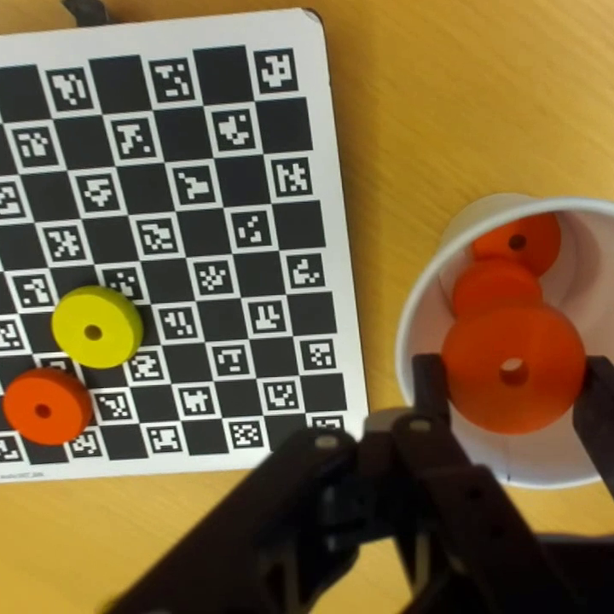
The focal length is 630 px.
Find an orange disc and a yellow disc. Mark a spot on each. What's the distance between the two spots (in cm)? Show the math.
Orange disc: pixel (48, 393), depth ≈ 28.1 cm
Yellow disc: pixel (99, 310), depth ≈ 26.4 cm
Gap in the image plane ≈ 4.8 cm
Depth gap = 28.1 - 26.4 = 1.7 cm
Distance = √(gap in the image plane² + depth gap²) = √(4.8² + 1.7²) = 5.1 cm
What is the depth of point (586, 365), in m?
0.161
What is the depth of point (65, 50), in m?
0.234
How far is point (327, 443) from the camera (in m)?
0.117
